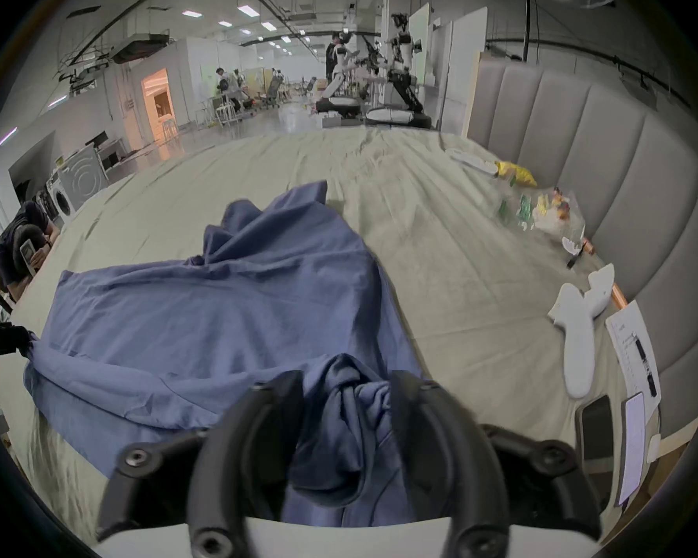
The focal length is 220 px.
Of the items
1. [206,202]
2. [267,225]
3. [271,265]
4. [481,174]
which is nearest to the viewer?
[271,265]

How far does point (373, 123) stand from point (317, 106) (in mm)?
1563

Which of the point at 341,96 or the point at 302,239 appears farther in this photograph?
the point at 341,96

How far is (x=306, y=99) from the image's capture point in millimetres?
4525

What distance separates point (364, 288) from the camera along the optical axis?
19.0 cm

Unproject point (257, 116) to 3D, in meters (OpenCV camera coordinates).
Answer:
(-2.031, -3.624, 3.830)

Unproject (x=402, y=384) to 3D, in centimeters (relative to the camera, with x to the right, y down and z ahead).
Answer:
(2.4, 4.8, 9.2)

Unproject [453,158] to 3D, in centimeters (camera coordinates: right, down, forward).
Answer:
(26.6, -30.8, 47.5)

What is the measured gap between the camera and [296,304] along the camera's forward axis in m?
0.200

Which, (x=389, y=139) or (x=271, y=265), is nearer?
(x=271, y=265)

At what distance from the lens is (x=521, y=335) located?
0.596 ft

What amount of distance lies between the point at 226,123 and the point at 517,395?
5.556 m

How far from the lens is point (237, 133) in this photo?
2.959 m

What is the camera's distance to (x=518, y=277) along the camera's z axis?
23.0 cm

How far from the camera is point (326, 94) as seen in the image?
2.764 m

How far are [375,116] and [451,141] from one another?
1.836 metres

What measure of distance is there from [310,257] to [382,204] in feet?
0.531

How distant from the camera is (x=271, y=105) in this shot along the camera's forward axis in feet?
14.806

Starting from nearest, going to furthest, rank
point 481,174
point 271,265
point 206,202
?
point 271,265, point 206,202, point 481,174

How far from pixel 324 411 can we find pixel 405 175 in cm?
40.9

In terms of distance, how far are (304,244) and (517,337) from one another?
246 millimetres

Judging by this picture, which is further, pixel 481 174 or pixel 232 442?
pixel 481 174

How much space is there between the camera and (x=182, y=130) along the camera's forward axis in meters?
4.068
